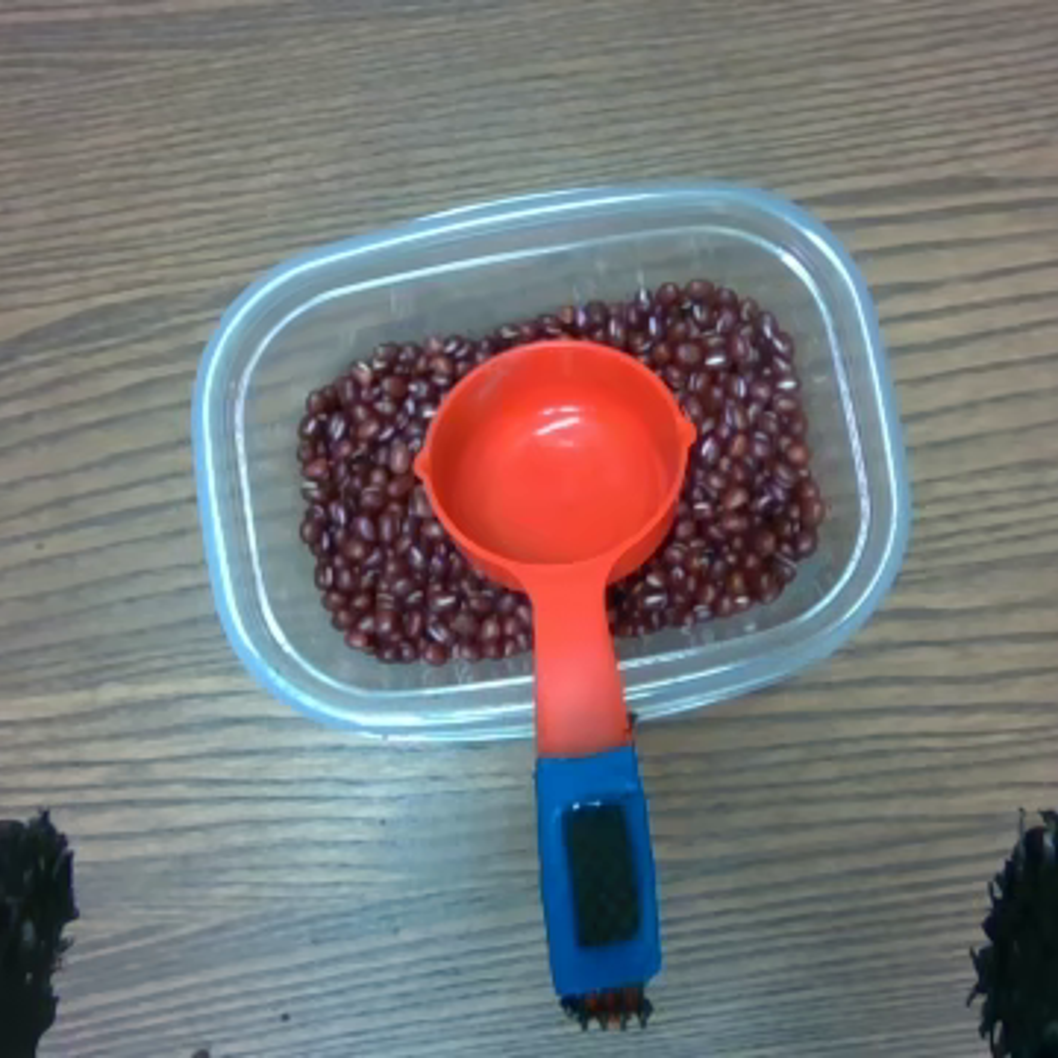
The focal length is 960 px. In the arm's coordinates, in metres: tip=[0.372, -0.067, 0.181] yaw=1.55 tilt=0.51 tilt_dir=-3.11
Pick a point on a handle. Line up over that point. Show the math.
Handle: at (595, 865)
Spot straight below the gripper: (559, 734)
Error right in the image ≈ 0.008 m
Error up in the image ≈ -0.025 m
Image right, in the arm's axes = (cos(yaw), sin(yaw)) = (cos(1.55), sin(1.55)) = (0.021, 1.000)
Image up, in the arm's axes = (-sin(yaw), cos(yaw)) = (-1.000, 0.021)
Move = error right × image right + error up × image up = 0.008 × (0.021, 1.000) + (-0.025) × (-1.000, 0.021) = (0.025, 0.007) m
Goal = tip + move = (0.372, -0.067) + (0.025, 0.007) = (0.397, -0.060) m
Distance to move = √(0.025² + 0.007²) = 0.026 m
Already lined up (within 0.02 m)? 0.026 ≥ 0.02, so no
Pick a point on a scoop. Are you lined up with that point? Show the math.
Scoop: at (556, 483)
Spot straight below the gripper: (559, 734)
Error right in the image ≈ -0.001 m
Error up in the image ≈ 0.059 m
Image right, in the arm's axes = (cos(yaw), sin(yaw)) = (cos(1.55), sin(1.55)) = (0.021, 1.000)
Image up, in the arm's axes = (-sin(yaw), cos(yaw)) = (-1.000, 0.021)
Move = error right × image right + error up × image up = -0.001 × (0.021, 1.000) + 0.059 × (-1.000, 0.021) = (-0.059, 0.000) m
Goal = tip + move = (0.372, -0.067) + (-0.059, 0.000) = (0.313, -0.067) m
Distance to move = √((-0.059)² + 0.000²) = 0.059 m
Lined up (within 0.02 m)? 0.059 ≥ 0.02, so no
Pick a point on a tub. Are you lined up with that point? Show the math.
Tub: at (859, 383)
Spot straight below the gripper: (559, 734)
Error right in the image ≈ 0.067 m
Error up in the image ≈ 0.077 m
Image right, in the arm's axes = (cos(yaw), sin(yaw)) = (cos(1.55), sin(1.55)) = (0.021, 1.000)
Image up, in the arm's axes = (-sin(yaw), cos(yaw)) = (-1.000, 0.021)
Move = error right × image right + error up × image up = 0.067 × (0.021, 1.000) + 0.077 × (-1.000, 0.021) = (-0.076, 0.069) m
Goal = tip + move = (0.372, -0.067) + (-0.076, 0.069) = (0.296, 0.002) m
Distance to move = √((-0.076)² + 0.069²) = 0.103 m
Lined up (within 0.02 m)? 0.103 ≥ 0.02, so no
